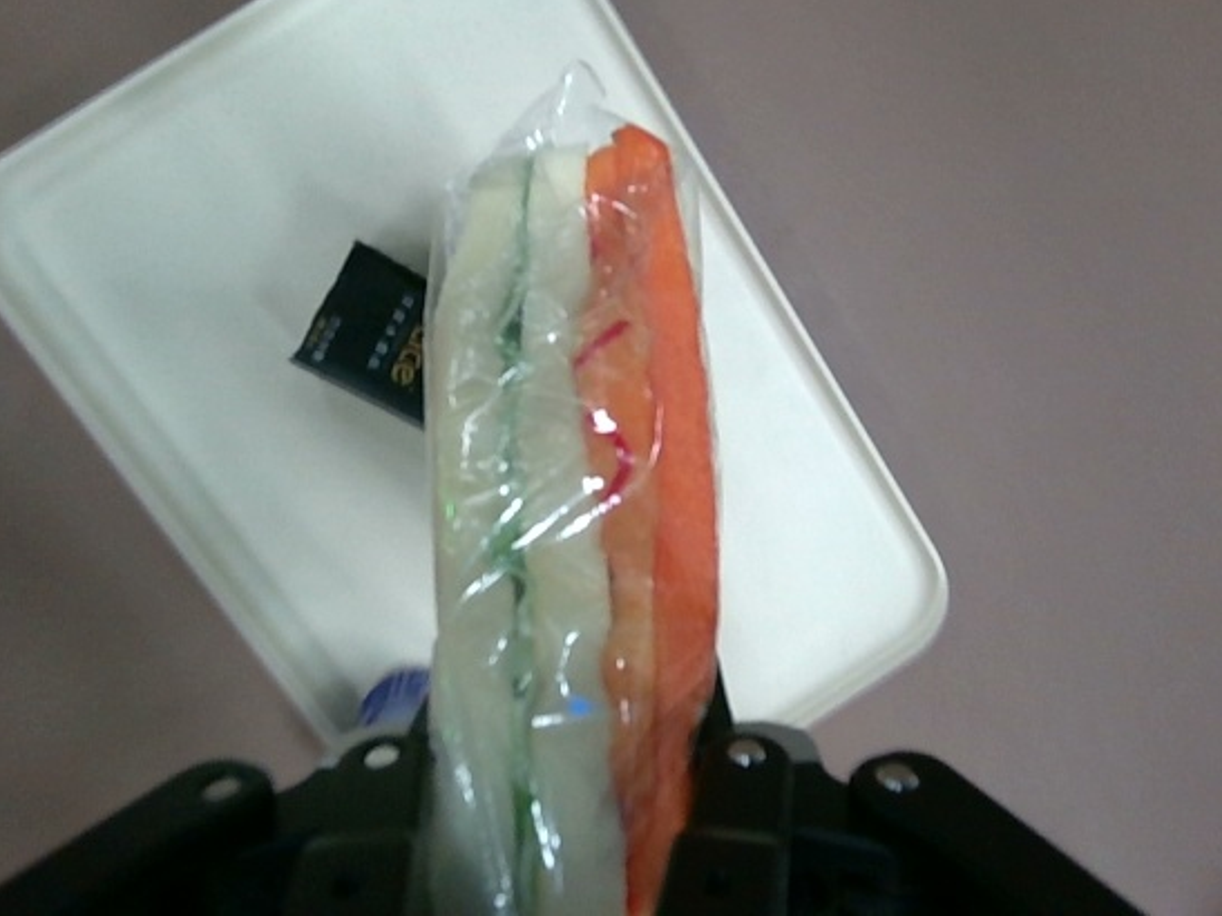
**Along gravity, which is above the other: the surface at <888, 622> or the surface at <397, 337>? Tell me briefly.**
It's the surface at <397, 337>.

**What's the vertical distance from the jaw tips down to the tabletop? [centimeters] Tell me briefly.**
I'd estimate 22.4cm.

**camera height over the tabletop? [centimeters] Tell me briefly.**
It's 37.2cm up.

